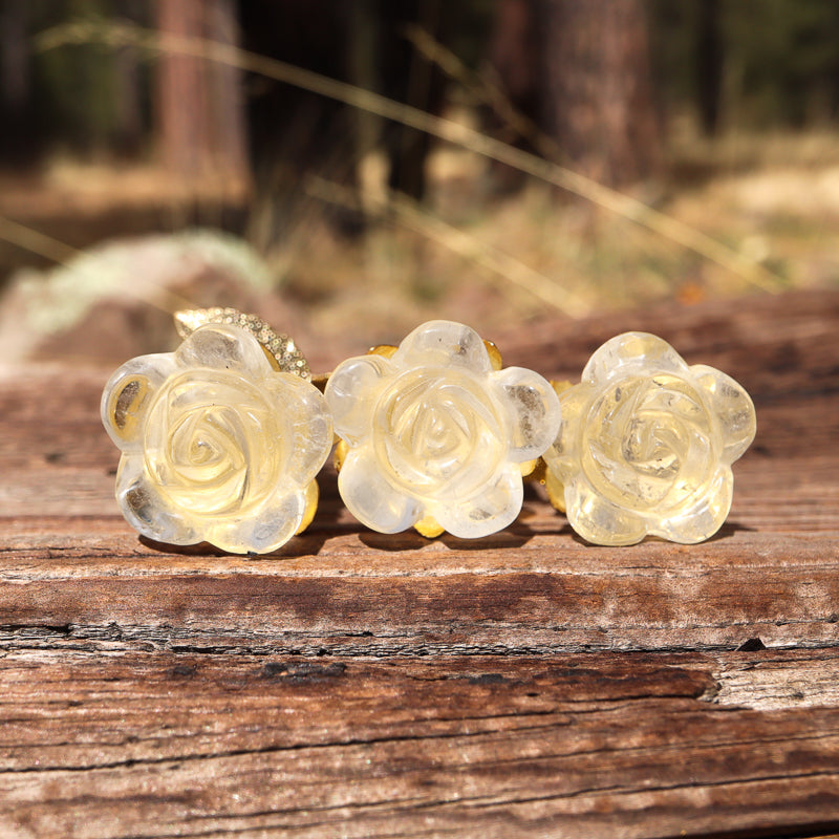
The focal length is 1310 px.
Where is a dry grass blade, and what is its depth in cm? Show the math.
Pixel: (429, 127)
Opposite edges: (41, 33), (780, 279)
Size in pixels = √((780 - 41)² + (279 - 33)²) = 779 px
True size ≈ 22.0 cm
Depth = focal length × true size / size in pixels = 1310 × 22.0 / 779 = 37.0 cm
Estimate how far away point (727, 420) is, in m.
0.223
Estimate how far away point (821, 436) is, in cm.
29.4
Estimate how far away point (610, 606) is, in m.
0.212
